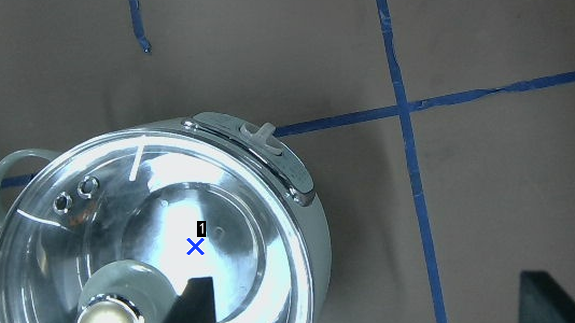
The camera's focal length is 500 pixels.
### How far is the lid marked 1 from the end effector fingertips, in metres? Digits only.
0.330

